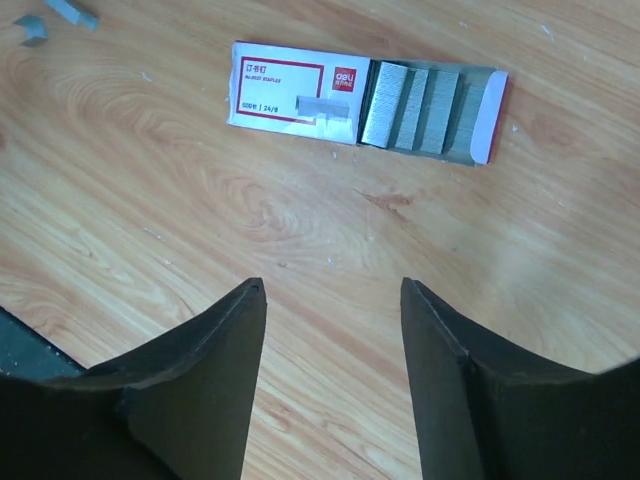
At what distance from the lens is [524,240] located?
189 mm

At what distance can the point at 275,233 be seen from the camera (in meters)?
0.230

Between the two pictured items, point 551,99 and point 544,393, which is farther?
point 551,99

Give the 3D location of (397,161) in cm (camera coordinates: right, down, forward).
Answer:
(3.7, -3.7, 20.1)

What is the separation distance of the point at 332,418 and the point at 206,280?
0.348 feet

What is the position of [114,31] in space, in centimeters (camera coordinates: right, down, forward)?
(-11.4, -11.6, 23.9)

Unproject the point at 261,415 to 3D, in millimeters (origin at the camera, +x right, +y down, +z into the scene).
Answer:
(-35, 104, 256)

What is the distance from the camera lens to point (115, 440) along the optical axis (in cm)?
5.6

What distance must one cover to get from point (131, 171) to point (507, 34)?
209 mm

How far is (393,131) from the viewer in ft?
0.623

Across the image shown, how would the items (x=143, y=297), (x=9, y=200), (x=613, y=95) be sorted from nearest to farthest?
(x=613, y=95) < (x=143, y=297) < (x=9, y=200)

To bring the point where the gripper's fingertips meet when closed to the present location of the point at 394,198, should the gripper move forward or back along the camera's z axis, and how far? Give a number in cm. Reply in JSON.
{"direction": "forward", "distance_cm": 5.6}

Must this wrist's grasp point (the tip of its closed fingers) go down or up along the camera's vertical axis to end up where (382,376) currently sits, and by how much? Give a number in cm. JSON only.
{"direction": "down", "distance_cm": 5.5}

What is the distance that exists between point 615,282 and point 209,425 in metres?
0.178

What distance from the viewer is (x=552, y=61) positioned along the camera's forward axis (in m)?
0.172

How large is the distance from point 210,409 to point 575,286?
0.168 metres

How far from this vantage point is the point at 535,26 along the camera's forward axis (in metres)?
0.172

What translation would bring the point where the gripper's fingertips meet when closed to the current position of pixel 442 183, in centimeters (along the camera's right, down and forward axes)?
(5.8, -4.3, 4.7)

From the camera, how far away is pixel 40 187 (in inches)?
11.03

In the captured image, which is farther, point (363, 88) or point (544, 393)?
point (363, 88)

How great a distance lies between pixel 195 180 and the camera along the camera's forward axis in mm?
240

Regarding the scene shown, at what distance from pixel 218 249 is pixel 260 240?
0.090 ft

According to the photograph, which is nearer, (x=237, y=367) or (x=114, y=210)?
(x=237, y=367)

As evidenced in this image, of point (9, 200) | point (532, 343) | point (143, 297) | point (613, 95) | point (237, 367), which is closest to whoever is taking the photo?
point (237, 367)

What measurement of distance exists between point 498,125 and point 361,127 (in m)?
0.059

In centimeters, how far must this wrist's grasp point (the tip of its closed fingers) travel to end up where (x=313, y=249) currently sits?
7.6

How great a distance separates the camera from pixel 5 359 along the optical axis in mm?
321
